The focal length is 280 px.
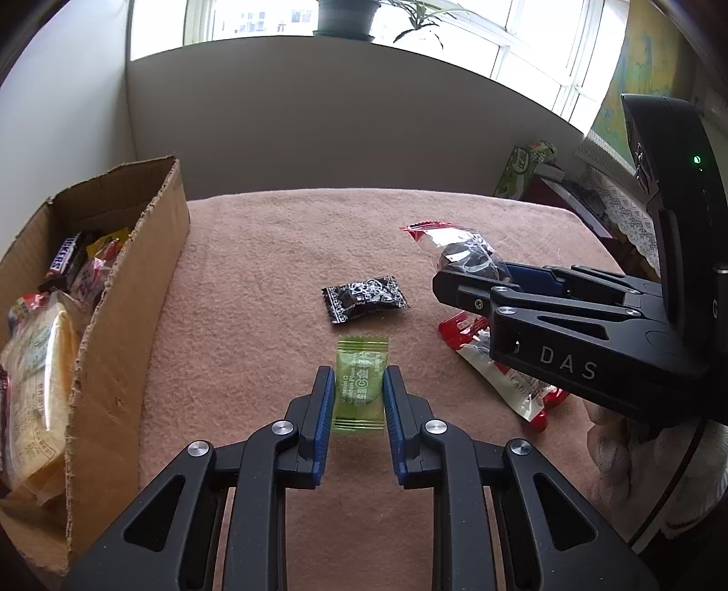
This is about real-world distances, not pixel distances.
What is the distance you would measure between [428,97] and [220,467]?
2.586ft

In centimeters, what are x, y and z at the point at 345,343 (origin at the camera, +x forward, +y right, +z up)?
(13.3, -0.6, -2.0)

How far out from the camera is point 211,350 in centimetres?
13.8

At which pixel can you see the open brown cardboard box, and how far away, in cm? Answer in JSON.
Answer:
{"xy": [137, 291], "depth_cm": 10.6}

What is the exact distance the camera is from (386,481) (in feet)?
0.359

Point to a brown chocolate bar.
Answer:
(64, 257)

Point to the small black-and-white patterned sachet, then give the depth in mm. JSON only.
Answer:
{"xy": [364, 298], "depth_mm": 169}

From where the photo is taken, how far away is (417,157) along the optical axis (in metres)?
0.700

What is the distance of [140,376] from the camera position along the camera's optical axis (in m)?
0.107

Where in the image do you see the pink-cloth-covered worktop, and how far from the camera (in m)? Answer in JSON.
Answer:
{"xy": [273, 255], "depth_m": 0.193}

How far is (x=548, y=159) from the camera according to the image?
0.671 meters

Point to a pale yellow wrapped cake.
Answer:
(39, 387)

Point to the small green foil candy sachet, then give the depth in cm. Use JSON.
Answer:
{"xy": [360, 380], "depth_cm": 12.0}

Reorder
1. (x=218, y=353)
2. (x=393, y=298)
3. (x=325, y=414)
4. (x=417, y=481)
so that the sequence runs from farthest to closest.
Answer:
(x=393, y=298)
(x=218, y=353)
(x=325, y=414)
(x=417, y=481)

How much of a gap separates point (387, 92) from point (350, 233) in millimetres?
551

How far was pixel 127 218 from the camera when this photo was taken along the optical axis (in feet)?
0.563

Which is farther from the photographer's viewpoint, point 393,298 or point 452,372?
point 393,298

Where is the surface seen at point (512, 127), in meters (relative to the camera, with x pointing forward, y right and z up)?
(0.667, 0.493, 0.559)

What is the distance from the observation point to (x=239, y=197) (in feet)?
0.766

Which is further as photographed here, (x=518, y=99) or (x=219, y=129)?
(x=518, y=99)

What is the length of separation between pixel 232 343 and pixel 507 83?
6.540 feet

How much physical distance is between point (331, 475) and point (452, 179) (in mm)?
884

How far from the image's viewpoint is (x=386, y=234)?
0.229m
